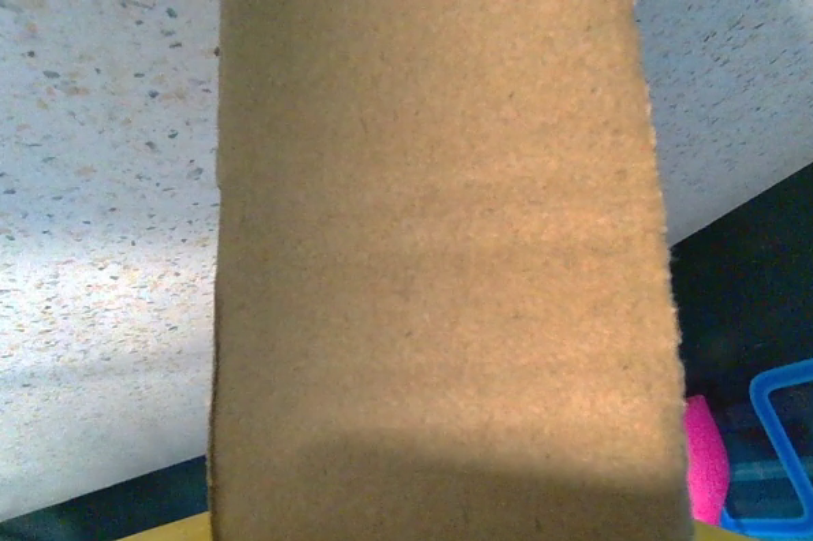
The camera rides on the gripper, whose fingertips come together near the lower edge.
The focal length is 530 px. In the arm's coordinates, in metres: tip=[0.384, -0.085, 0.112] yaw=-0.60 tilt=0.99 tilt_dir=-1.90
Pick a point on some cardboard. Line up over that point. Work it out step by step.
Cardboard: at (446, 342)
Where the gripper would land: (261, 43)
Gap right in the image ≈ 0.011 m
Gap up in the image ≈ 0.038 m (measured in the arm's xy plane; from this camera angle, the point appears below the landing spot)
Image right, in the arm's axes = (cos(yaw), sin(yaw)) = (cos(-0.60), sin(-0.60)) = (0.825, -0.565)
Image up, in the arm's axes = (-sin(yaw), cos(yaw)) = (0.565, 0.825)
Move = gap right · image right + gap up · image up = 0.011 · (0.825, -0.565) + 0.038 · (0.565, 0.825) = (0.031, 0.025) m
Target = tip + move = (0.384, -0.085) + (0.031, 0.025) = (0.415, -0.060) m
Length of the move = √(0.031² + 0.025²) = 0.040 m
Lined up already (within 0.02 m)? 0.040 ≥ 0.02, so no
